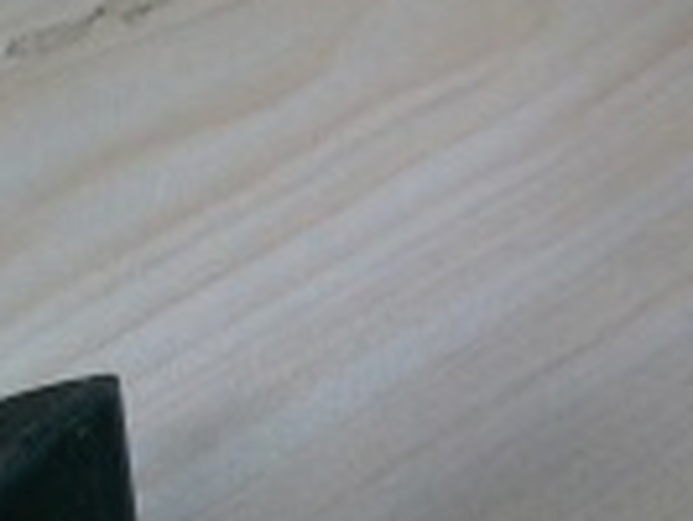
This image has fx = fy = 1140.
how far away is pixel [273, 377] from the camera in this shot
12.7 cm
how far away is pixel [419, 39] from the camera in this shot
15.0 cm
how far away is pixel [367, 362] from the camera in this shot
12.6 cm
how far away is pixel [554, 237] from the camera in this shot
13.1 cm
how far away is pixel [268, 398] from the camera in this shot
12.5 cm
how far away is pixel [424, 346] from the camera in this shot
12.6 cm
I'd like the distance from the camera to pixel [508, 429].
11.9 cm
